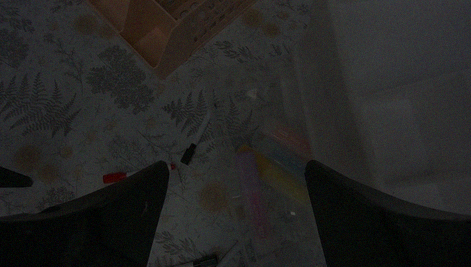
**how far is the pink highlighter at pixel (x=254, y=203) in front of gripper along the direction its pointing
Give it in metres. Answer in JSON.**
{"result_m": 0.033}

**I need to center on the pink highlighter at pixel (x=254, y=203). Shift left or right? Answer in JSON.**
{"result": "right"}

